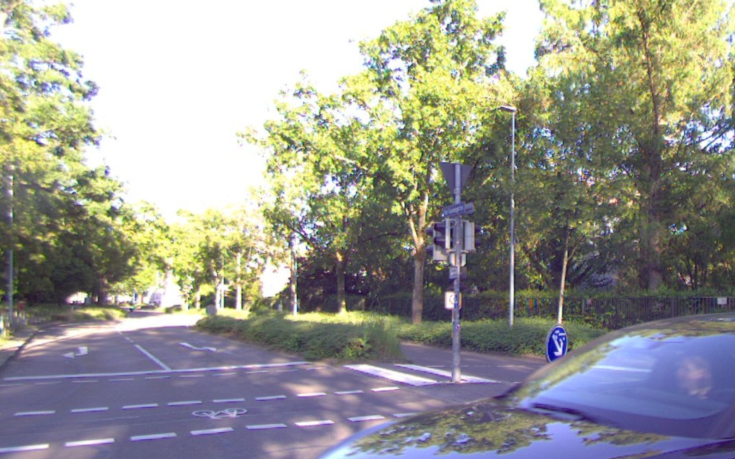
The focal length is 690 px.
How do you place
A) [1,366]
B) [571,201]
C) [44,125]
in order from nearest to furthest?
[1,366] → [571,201] → [44,125]

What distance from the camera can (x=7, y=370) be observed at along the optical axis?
16.3 meters

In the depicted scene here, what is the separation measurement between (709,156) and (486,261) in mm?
23408

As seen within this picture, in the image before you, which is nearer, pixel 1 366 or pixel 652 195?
pixel 1 366

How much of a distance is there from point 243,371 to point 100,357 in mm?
5963

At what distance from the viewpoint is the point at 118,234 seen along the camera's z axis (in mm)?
72209

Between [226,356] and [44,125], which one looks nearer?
[226,356]

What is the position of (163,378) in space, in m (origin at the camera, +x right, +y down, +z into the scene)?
(-4.04, 2.92, 14.65)

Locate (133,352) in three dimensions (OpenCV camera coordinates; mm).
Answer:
(-6496, 3408, 20739)

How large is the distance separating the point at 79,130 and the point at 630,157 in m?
35.0

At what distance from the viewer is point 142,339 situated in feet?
86.5

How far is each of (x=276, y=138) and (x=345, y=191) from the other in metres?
10.0

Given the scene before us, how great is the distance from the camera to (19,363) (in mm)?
18156

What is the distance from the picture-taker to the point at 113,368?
16674 mm

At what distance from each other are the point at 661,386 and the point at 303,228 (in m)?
49.0

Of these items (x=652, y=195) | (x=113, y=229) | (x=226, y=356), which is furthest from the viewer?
(x=113, y=229)

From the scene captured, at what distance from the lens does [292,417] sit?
9.74 meters

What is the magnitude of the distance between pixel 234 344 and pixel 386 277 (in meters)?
25.3

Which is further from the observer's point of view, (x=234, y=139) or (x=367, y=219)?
(x=367, y=219)

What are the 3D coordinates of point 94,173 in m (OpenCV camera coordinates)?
(-17.31, -3.30, 49.07)

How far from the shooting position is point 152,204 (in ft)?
245

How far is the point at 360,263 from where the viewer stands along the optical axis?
54.3m

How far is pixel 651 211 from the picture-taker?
2645 centimetres
